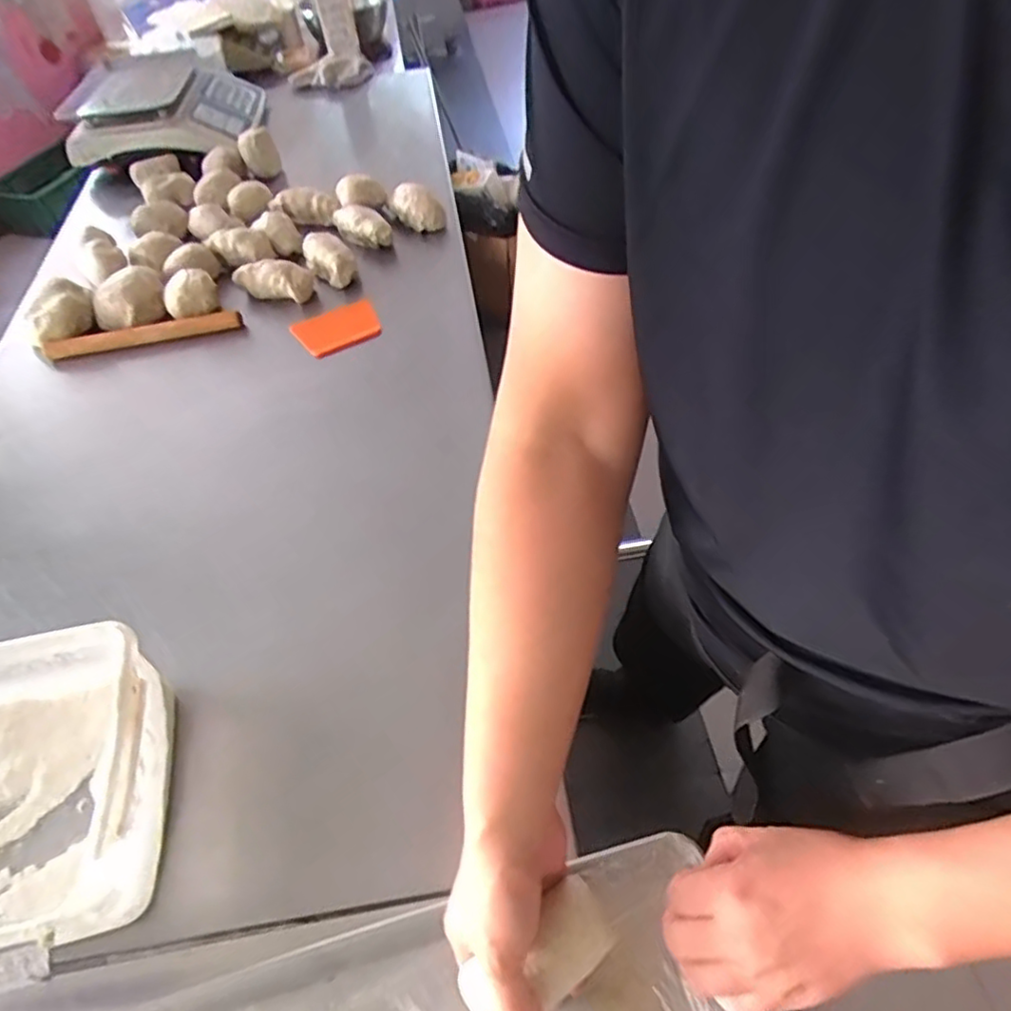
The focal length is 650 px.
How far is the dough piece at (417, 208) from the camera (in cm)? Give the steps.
Edges: (390, 208), (444, 208)
Real span ≈ 9.7 cm
Span in pixels = 444 - 390 = 54 px
Depth = focal length * real span / span in pixels = 650 * 9.7 / 54 = 116.8 cm
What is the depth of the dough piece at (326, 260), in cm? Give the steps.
Edges: (305, 235), (353, 283)
Real span ≈ 11.3 cm
Span in pixels = sqrt((353 - 305)^2 + (283 - 235)^2) = 68 px
Depth = focal length * real span / span in pixels = 650 * 11.3 / 68 = 108.0 cm
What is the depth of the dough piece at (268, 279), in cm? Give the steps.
Edges: (232, 276), (315, 284)
Real span ≈ 13.6 cm
Span in pixels = sqrt((315 - 232)^2 + (284 - 276)^2) = 83 px
Depth = focal length * real span / span in pixels = 650 * 13.6 / 83 = 106.5 cm
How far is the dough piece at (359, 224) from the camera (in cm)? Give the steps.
Edges: (332, 219), (392, 232)
Real span ≈ 10.9 cm
Span in pixels = sqrt((392 - 332)^2 + (232 - 219)^2) = 61 px
Depth = focal length * real span / span in pixels = 650 * 10.9 / 61 = 116.1 cm
